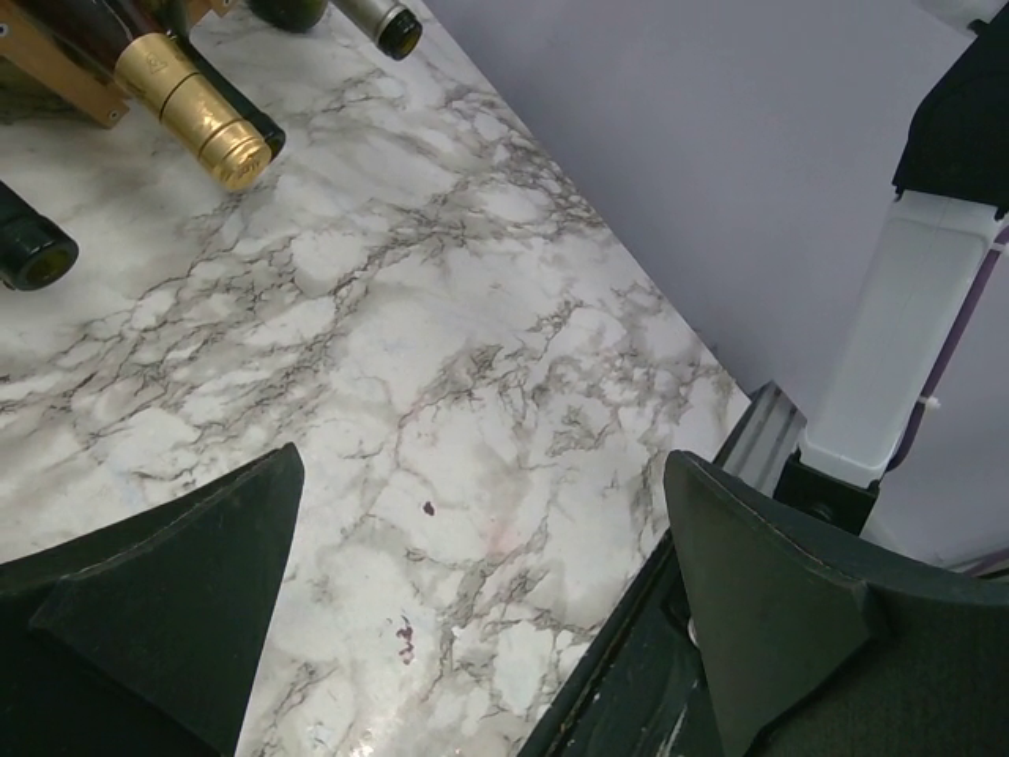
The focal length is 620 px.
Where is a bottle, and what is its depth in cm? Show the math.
Position in the image: (114, 32)
Edge pixels: (131, 94), (175, 44)
Size in the image = sqrt((175 - 131)^2 + (94 - 44)^2) = 67 px
Actual size ≈ 2.8 cm
Depth = focal length * actual size / size in the image = 620 * 2.8 / 67 = 25.9 cm
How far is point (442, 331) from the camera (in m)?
0.487
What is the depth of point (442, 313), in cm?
49.8
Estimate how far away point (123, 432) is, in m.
0.314
